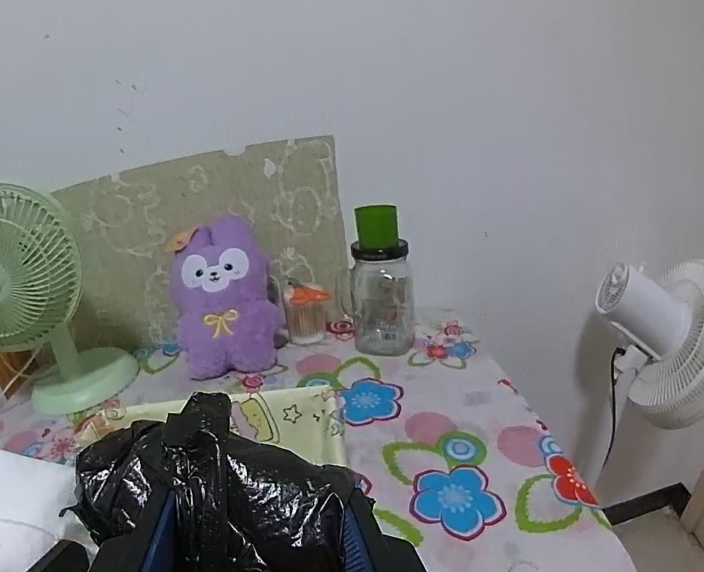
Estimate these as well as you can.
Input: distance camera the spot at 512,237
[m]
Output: That's 0.719 m.
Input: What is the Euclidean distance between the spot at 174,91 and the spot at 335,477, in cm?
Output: Best guess: 62.1 cm.
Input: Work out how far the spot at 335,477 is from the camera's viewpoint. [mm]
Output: That's 109 mm.
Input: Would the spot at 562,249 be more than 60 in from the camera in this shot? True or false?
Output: false
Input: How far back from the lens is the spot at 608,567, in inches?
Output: 9.9 in or so.
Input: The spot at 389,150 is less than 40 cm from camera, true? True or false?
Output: false
